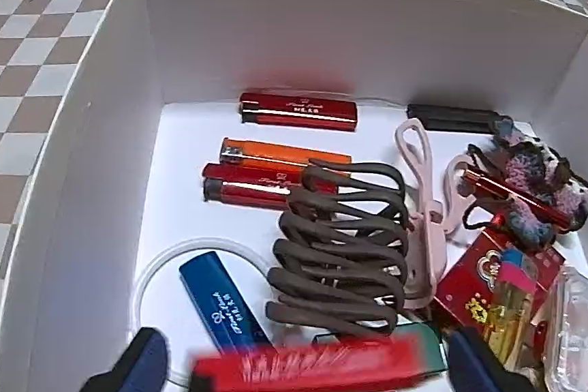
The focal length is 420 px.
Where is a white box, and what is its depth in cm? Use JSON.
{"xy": [90, 137], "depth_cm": 15.0}
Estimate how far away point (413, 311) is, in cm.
22.0
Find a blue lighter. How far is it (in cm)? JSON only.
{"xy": [223, 307], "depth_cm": 19.9}
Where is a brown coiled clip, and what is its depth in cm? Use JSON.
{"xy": [342, 260], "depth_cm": 18.6}
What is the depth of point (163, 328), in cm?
20.2
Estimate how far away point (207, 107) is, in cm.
28.1
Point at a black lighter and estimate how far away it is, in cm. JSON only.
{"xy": [451, 120], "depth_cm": 28.9}
